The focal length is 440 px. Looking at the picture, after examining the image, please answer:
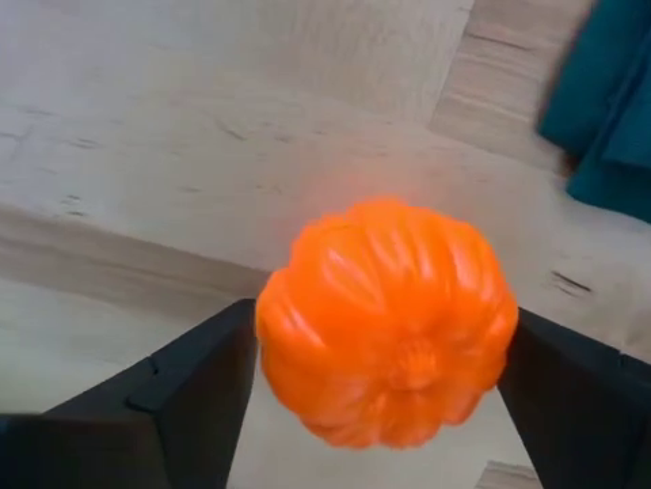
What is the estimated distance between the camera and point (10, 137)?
0.325 ft

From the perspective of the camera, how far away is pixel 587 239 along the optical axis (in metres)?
0.113

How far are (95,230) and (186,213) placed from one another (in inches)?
0.87

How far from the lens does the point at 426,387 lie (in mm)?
84

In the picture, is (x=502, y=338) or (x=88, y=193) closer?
(x=502, y=338)

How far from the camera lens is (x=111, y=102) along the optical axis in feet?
0.320

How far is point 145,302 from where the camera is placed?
0.114 meters

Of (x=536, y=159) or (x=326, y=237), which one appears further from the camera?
(x=536, y=159)

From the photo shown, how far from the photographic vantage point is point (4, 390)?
0.397 ft

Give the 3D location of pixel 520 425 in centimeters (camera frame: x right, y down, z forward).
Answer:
(4.0, 3.8, 9.0)

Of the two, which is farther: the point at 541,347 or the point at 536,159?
the point at 536,159

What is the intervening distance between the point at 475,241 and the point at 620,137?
1.62 inches

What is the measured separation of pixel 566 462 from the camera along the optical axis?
75mm

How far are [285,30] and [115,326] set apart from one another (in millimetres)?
84

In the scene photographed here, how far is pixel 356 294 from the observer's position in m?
0.078

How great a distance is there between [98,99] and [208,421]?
72mm

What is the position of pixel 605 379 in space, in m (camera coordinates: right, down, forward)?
(0.043, 0.021, 0.065)

